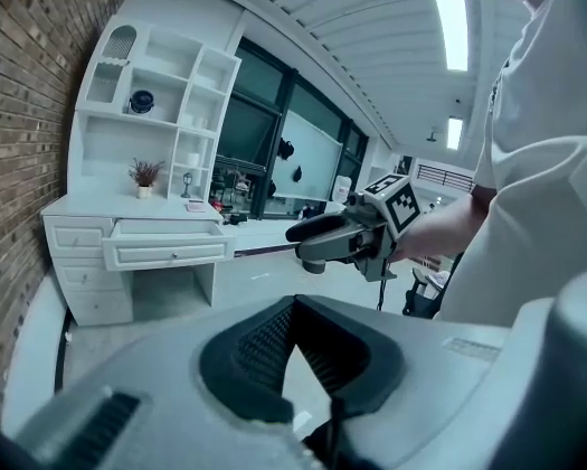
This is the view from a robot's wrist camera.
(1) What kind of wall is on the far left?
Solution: The wall on the far left is made of brick.
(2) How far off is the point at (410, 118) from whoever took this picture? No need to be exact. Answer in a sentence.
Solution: It's 8 ft away.
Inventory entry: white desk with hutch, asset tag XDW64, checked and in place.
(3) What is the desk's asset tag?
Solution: The desk's asset tag is XDW64.
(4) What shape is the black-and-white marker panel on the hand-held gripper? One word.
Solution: Square
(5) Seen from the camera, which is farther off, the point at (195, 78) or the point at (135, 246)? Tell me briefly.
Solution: Farther: the point at (195, 78)
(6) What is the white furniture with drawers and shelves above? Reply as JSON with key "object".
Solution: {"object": "desk with a hutch"}
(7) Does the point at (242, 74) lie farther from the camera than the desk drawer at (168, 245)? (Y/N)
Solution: Y
